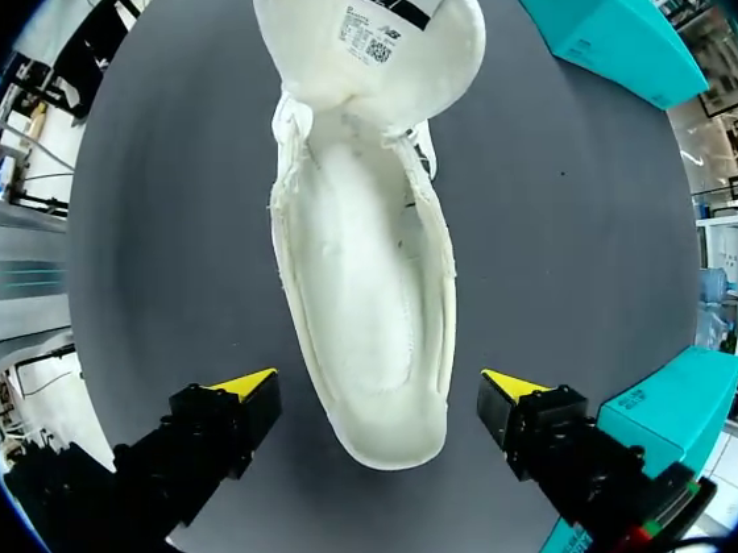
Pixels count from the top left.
Prompt: Range to the spot at pixel (171, 344) in cm? Just the number.
Response: 20.4

Prompt: 10 centimeters — is the spot at pixel (248, 104) closer than that to the camera? Return a boolean.
Response: false

Prompt: Please estimate how far the spot at pixel (421, 500) lies from the spot at pixel (208, 173). [cm] Just the number.
Response: 37.2

